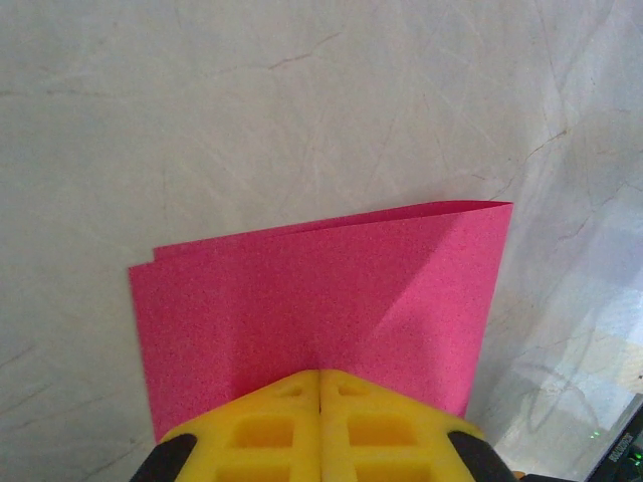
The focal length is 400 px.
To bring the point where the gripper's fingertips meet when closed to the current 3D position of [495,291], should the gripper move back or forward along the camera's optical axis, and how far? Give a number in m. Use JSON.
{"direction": "forward", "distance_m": 0.045}

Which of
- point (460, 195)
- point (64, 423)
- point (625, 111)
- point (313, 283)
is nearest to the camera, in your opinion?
point (64, 423)

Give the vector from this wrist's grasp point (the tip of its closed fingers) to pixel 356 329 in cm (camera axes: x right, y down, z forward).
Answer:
(0.9, -1.4, 0.1)

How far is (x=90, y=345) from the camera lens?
6.1 cm

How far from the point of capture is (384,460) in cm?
5.8

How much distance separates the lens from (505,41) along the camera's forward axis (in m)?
0.104

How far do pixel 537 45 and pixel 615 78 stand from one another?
66 mm

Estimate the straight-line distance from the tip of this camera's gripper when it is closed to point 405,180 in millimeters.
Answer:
54

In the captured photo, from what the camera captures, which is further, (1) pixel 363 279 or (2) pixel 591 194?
(2) pixel 591 194

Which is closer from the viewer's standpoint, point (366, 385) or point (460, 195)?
point (366, 385)

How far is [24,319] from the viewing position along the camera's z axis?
0.055m

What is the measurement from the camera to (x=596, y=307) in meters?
0.217

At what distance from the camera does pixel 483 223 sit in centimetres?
11.1

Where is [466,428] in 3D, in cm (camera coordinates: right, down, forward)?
(2.5, 3.1, 6.5)

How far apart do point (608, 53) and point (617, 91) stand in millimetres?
22

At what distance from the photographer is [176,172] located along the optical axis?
6.2 centimetres

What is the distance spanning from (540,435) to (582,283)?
0.090 metres

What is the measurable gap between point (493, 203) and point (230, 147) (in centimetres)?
8.3

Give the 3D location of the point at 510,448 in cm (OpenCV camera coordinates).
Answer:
(9.6, 10.1, 19.2)

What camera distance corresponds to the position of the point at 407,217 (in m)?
0.094

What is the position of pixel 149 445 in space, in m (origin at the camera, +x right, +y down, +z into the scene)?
(-0.030, 0.037, 0.071)

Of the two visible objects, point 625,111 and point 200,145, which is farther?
point 625,111

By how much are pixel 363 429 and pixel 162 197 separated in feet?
0.176

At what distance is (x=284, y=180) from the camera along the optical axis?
2.92 inches

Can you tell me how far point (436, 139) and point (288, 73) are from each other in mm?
45

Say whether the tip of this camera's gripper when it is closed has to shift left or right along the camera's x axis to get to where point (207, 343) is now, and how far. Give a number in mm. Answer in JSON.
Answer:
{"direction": "left", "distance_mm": 21}

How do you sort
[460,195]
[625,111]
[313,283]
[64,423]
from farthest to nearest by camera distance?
1. [625,111]
2. [460,195]
3. [313,283]
4. [64,423]
